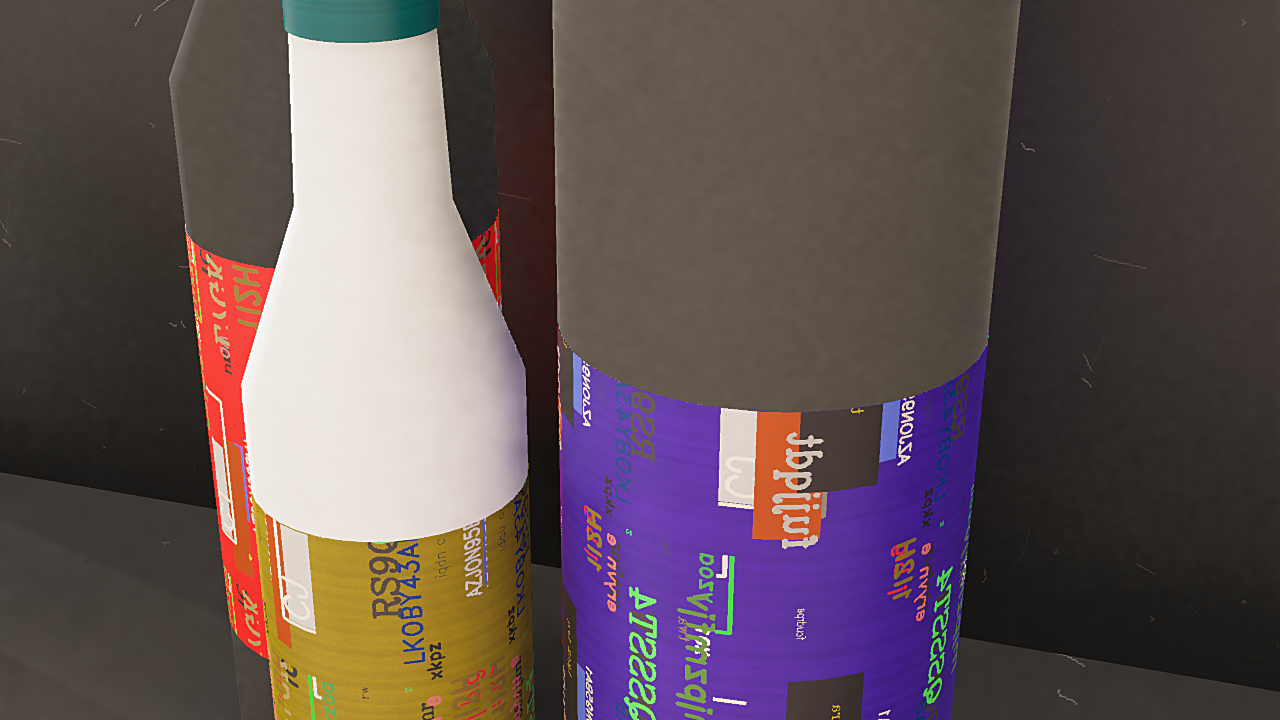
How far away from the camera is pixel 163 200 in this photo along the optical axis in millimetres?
547

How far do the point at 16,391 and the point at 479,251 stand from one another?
0.854ft

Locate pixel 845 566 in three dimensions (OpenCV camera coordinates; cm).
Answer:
(3.9, 4.0, 33.0)

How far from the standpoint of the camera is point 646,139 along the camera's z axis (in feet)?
0.989

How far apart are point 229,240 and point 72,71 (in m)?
0.178

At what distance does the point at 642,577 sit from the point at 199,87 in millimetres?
150

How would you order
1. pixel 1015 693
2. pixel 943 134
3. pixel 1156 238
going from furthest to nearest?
1. pixel 1015 693
2. pixel 1156 238
3. pixel 943 134

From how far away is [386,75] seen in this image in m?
0.326

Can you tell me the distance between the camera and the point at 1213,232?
1.478ft

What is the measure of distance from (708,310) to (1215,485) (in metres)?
0.230

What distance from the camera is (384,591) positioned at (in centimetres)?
35.4

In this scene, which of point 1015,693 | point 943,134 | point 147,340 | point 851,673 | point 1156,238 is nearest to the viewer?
point 943,134

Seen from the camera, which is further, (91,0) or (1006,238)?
(91,0)

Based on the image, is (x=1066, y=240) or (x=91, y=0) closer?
(x=1066, y=240)

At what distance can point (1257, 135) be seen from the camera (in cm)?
43.7

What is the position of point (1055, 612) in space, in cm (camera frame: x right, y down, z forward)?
(12.3, 7.5, 51.0)

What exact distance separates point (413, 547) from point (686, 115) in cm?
11.2

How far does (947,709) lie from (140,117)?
315mm

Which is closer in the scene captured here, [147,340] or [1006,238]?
[1006,238]

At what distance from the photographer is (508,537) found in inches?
14.45

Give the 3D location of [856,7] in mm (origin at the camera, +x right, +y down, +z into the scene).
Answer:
(36, -58, 284)

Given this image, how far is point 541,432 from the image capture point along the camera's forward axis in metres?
0.539

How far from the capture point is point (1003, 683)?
19.73 inches
